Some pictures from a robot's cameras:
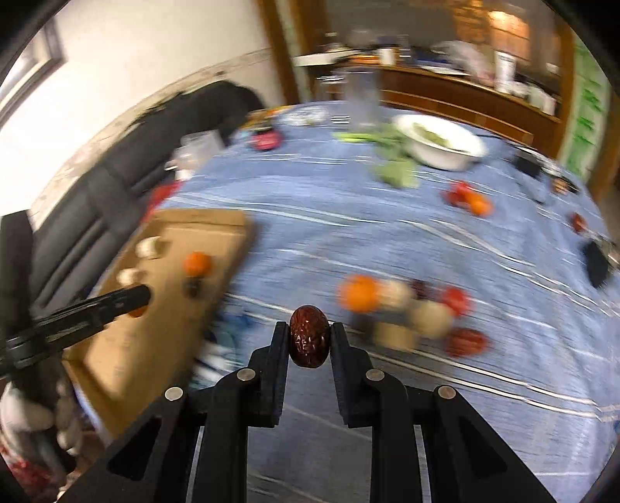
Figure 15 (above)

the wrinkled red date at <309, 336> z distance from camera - 11 centimeters
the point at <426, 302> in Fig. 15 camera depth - 19 centimeters
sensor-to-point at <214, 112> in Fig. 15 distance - 99 centimeters
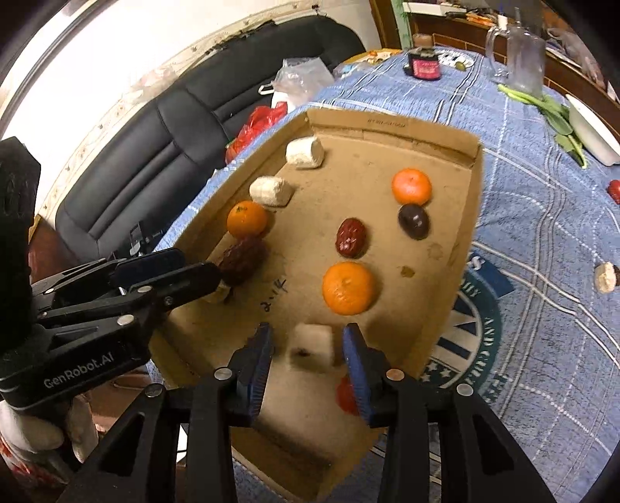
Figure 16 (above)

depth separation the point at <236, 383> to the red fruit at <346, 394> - 4 centimeters
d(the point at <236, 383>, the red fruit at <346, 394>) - 7 centimeters
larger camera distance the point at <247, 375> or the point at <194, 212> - The point at <194, 212>
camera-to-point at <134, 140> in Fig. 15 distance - 81 centimeters
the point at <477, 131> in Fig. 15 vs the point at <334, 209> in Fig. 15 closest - The point at <334, 209> in Fig. 15
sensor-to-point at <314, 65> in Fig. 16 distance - 58 centimeters
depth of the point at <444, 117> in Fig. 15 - 65 centimeters
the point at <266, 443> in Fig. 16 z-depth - 13 centimeters
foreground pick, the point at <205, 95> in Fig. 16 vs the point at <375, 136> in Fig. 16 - The point at <375, 136> in Fig. 16
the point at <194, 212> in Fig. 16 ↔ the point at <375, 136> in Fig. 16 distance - 22 centimeters
